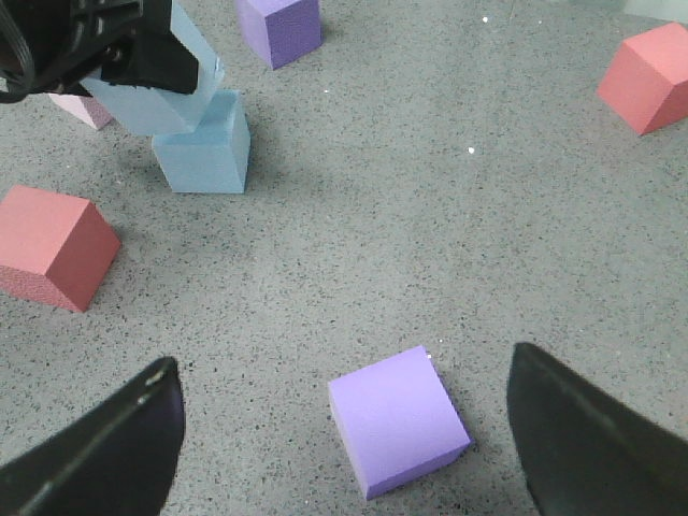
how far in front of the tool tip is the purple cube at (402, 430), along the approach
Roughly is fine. 14 cm.
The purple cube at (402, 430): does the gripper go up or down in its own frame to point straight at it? Down.
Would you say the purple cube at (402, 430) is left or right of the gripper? Right.
